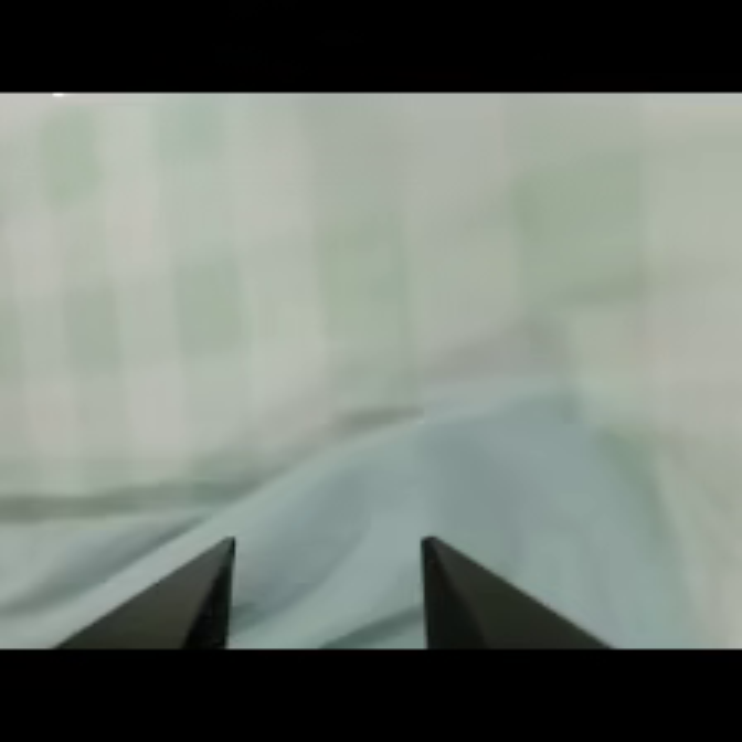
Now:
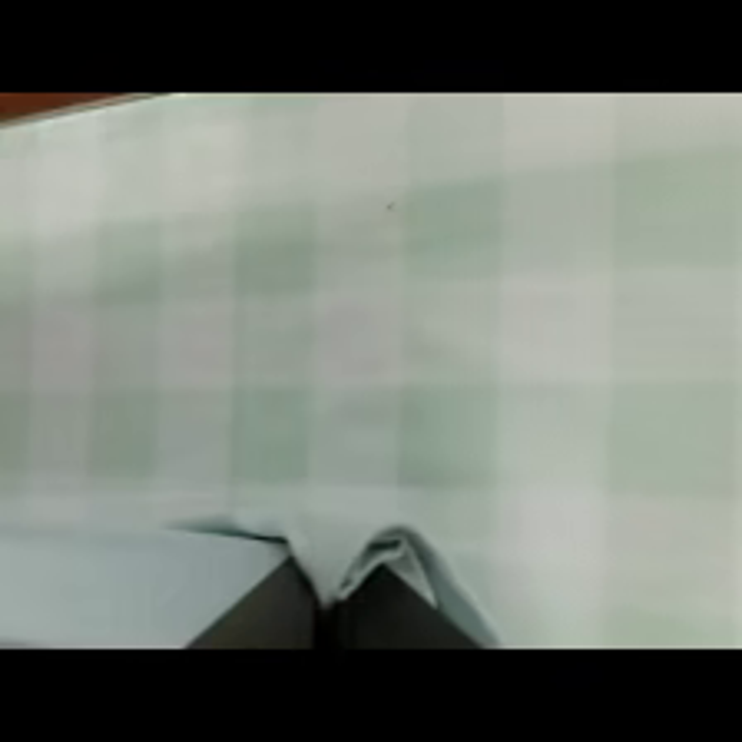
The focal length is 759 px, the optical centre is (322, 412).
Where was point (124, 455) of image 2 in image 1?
[218, 337]
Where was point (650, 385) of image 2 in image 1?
out of view
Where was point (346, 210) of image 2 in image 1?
out of view
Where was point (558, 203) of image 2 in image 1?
out of view
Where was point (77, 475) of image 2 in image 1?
[175, 366]
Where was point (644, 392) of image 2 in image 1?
out of view
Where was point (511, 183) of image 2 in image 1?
out of view
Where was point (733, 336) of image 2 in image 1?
out of view
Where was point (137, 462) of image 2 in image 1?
[232, 342]
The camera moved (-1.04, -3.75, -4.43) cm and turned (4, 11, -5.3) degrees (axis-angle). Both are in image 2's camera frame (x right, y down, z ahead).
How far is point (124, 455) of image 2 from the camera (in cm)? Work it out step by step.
In image 1: (218, 337)
Lens distortion: small
With the camera's turn undone = (218, 337) rotated by (-4, -11, 5.3) degrees = (70, 372)
Disparity in y = 372 - 455 = -83 px
Pixels from centre = 372 - 412 = -40 px
Depth = (focal length * move down - pixels from centre * move ahead) / disparity = (759 * (-3.75) - (-40) * (-4.43)) / (-83) = (-2846.25 - 177.2) / (-83) = -3023.45 / (-83) = 36.4 cm
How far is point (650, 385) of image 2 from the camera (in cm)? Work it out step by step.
In image 1: out of view, so can't triangulate
Estimated depth: about 26.5 cm
